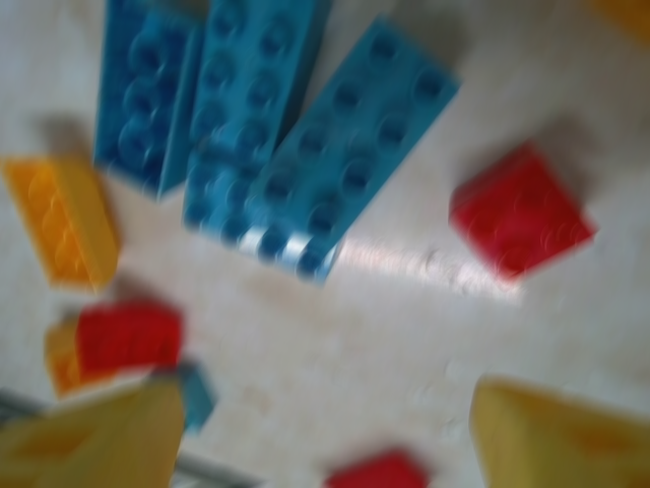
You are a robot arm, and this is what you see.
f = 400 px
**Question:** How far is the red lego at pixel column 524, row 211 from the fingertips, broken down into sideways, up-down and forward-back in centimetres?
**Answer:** 6.1 centimeters right, 2.9 centimeters up, 4.6 centimeters forward

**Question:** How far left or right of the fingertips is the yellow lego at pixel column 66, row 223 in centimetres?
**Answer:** 11.8 centimeters left

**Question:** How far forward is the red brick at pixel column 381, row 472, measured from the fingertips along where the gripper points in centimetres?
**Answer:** approximately 7.2 centimeters

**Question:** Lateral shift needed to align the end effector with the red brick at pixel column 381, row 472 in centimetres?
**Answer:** 3.0 centimeters right

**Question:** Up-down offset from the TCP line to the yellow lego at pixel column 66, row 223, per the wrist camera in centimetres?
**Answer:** 0.4 centimeters up

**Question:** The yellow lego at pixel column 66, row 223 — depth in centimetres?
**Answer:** approximately 18.0 centimeters

